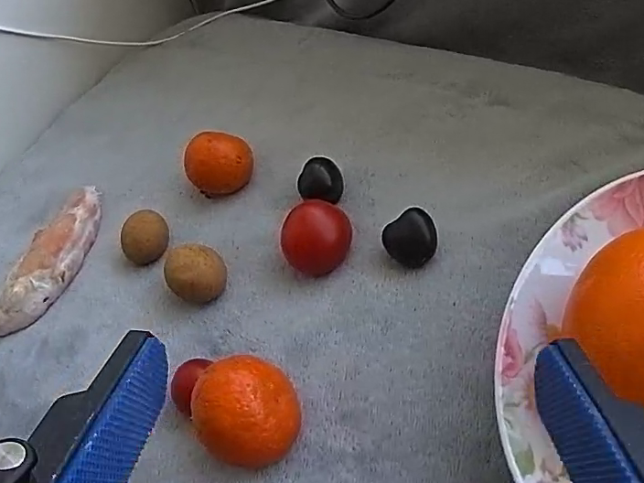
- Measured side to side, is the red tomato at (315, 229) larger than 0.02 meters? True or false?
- True
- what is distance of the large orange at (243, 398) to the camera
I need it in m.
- 0.175 meters
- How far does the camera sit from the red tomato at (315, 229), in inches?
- 9.4 inches
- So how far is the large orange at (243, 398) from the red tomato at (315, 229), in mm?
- 85 millimeters
